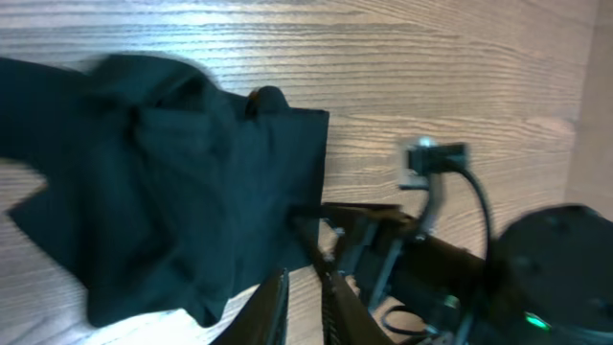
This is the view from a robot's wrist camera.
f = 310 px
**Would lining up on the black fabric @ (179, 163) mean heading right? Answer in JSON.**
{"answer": false}

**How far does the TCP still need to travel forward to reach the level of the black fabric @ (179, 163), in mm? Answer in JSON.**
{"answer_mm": 161}

